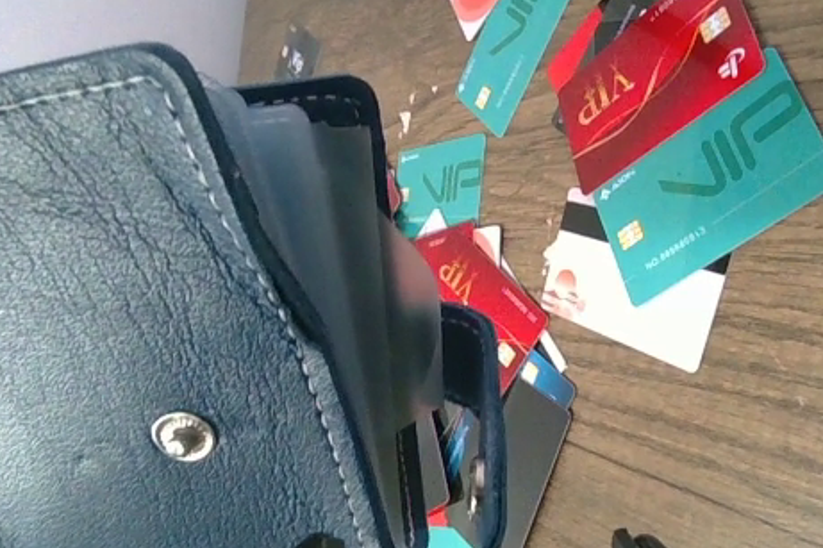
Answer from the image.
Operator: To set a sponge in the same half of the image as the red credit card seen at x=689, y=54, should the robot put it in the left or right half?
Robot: right
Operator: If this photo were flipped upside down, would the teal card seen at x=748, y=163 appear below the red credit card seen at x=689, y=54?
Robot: no
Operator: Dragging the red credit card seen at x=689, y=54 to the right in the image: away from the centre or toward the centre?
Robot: away from the centre
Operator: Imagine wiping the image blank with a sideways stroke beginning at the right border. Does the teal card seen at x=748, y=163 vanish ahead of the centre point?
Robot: yes
